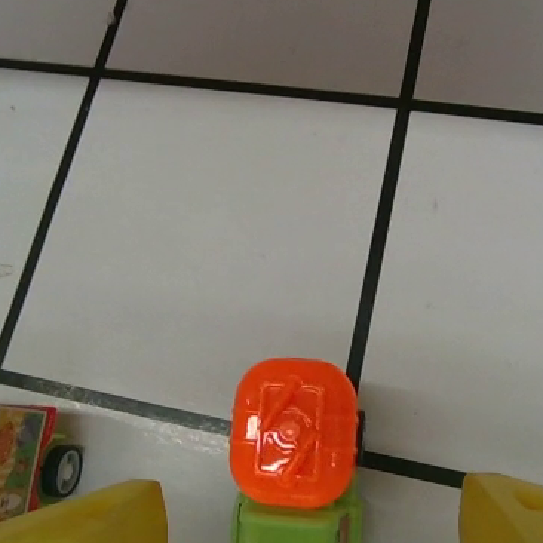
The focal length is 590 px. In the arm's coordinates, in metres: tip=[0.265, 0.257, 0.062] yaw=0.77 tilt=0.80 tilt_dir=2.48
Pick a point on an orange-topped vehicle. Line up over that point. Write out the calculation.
Orange-topped vehicle: at (295, 441)
Where the gripper would land: (326, 505)
Error right in the image ≈ -0.005 m
Error up in the image ≈ 0.012 m
Image right, in the arm's axes = (cos(yaw), sin(yaw)) = (cos(0.77), sin(0.77)) = (0.718, 0.696)
Image up, in the arm's axes = (-sin(yaw), cos(yaw)) = (-0.696, 0.718)
Move = error right · image right + error up · image up = -0.005 · (0.718, 0.696) + 0.012 · (-0.696, 0.718) = (-0.012, 0.005) m
Target = tip + move = (0.265, 0.257) + (-0.012, 0.005) = (0.253, 0.262) m
Length of the move = √((-0.012)² + 0.005²) = 0.013 m
Lined up before moving (within 0.02 m)? 0.013 < 0.02, so yes
